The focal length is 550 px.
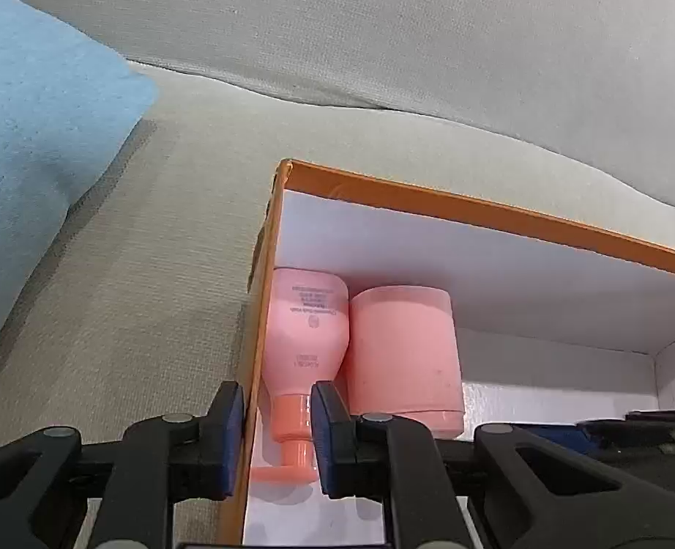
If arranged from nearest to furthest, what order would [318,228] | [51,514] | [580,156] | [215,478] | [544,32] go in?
[51,514] → [215,478] → [318,228] → [544,32] → [580,156]

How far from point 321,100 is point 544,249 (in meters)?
0.268

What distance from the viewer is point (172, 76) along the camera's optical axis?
1.294 ft

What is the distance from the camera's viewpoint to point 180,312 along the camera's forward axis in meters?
0.285

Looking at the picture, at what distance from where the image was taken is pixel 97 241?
29.4cm

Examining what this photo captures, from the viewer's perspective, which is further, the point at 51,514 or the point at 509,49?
the point at 509,49

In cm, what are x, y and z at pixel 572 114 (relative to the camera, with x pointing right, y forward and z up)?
(21.7, 45.6, 14.4)

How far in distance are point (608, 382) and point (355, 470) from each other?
0.262 m

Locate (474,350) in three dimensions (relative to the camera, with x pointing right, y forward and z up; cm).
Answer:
(7.4, 28.9, -4.1)

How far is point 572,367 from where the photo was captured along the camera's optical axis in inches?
11.86

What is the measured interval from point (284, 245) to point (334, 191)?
4.0 cm

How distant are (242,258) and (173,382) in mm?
85

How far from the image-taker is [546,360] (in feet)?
0.979

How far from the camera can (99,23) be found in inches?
14.90

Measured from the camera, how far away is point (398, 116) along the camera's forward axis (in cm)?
43.3

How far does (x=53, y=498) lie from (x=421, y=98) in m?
0.433

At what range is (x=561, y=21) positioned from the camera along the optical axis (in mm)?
399

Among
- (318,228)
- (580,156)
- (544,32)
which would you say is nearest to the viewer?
(318,228)

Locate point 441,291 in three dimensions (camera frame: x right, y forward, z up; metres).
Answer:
(0.051, 0.265, -0.008)

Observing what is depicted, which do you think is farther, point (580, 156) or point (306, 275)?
point (580, 156)

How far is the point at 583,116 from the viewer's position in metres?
0.457

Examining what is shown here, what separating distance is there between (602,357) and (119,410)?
28.0cm

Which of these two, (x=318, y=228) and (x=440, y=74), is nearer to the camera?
(x=318, y=228)
